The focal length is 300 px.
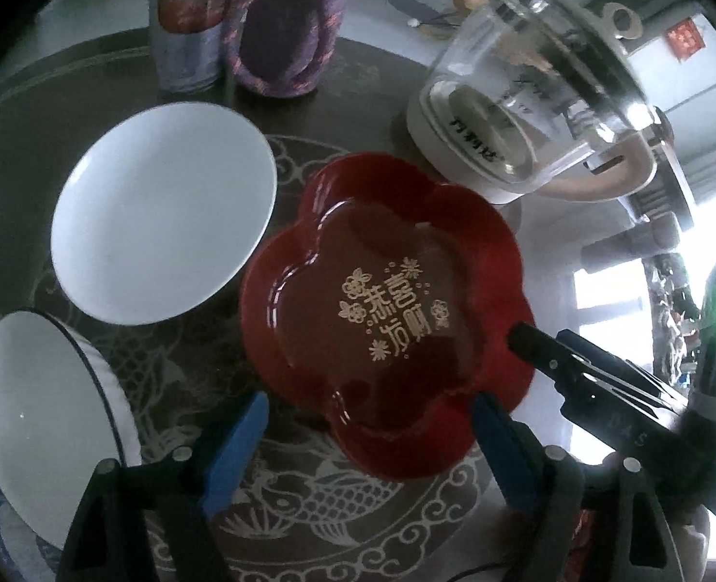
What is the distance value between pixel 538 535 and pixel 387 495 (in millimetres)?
141

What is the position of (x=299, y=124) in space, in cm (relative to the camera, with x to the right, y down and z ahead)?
(-4.4, -12.6, 19.7)

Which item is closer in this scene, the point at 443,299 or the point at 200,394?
the point at 200,394

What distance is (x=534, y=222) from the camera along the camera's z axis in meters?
0.264

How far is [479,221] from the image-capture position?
183mm

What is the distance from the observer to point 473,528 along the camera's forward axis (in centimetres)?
16.6

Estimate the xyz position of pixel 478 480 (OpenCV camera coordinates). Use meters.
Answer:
(0.090, 0.141, 0.177)

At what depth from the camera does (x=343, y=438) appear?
0.122m

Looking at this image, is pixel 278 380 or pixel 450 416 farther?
pixel 450 416

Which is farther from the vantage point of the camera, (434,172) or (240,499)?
(434,172)

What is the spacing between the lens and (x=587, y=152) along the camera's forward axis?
17.2 cm

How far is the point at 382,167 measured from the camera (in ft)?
0.535

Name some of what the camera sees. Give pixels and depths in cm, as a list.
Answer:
- red plate (383, 313): 17.6 cm

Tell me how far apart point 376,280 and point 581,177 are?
0.806 feet

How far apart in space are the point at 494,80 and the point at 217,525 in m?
0.322

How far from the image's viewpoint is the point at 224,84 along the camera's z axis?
0.185 meters

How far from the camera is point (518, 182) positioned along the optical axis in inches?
8.42

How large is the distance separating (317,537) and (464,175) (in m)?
0.279
